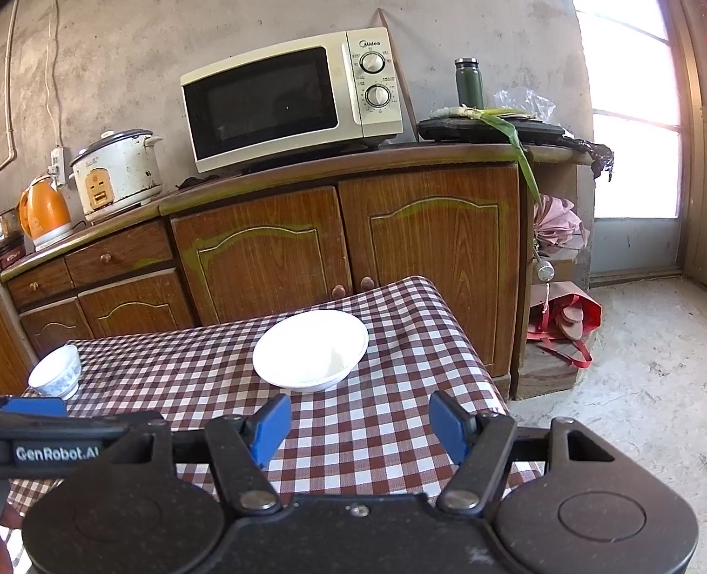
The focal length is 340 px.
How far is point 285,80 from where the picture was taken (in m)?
0.626

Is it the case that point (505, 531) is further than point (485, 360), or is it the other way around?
point (485, 360)

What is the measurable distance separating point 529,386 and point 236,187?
906 mm

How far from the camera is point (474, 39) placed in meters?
0.904

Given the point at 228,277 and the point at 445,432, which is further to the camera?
the point at 228,277

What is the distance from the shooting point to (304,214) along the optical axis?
2.200 feet

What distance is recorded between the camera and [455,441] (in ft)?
0.314

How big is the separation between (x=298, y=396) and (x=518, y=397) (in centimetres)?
73.5

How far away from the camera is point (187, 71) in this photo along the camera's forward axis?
0.941 meters

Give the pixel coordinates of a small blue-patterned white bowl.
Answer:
(56, 371)

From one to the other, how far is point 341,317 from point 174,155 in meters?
0.996

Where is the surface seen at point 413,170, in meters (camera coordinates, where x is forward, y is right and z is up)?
(0.634, 0.114, 0.224)

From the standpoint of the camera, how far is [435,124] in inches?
28.25

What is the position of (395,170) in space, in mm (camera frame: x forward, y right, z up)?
(634, 79, 224)

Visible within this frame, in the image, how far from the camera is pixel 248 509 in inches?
1.96

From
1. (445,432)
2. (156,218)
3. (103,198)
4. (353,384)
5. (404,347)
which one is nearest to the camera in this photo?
(445,432)

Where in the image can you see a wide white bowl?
(310, 350)

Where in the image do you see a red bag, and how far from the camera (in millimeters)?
(571,320), 904 millimeters

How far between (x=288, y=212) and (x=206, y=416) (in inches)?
16.36

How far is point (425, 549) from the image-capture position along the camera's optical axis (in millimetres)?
41
